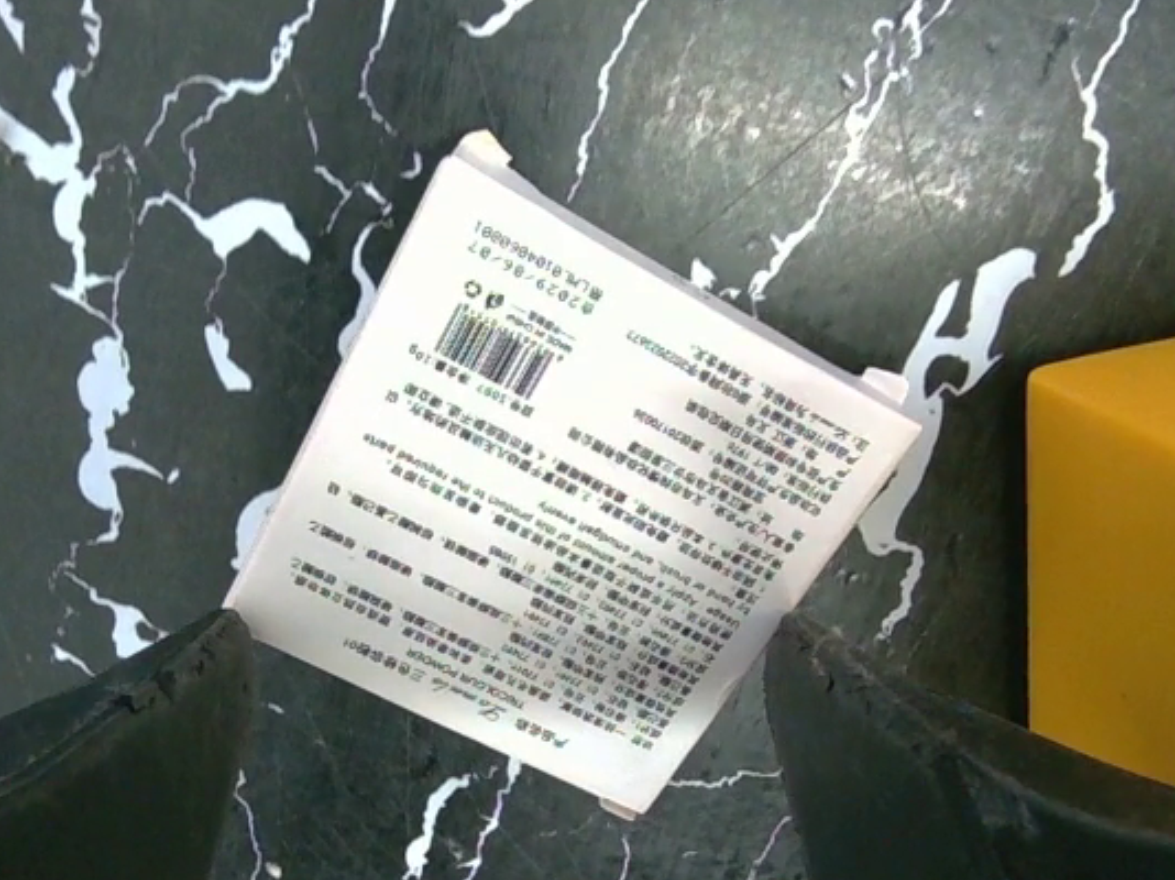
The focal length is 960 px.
Prompt: How wide is the flat white labelled packet near <577, 474> where the fingers would close on it?
Response: 0.075 meters

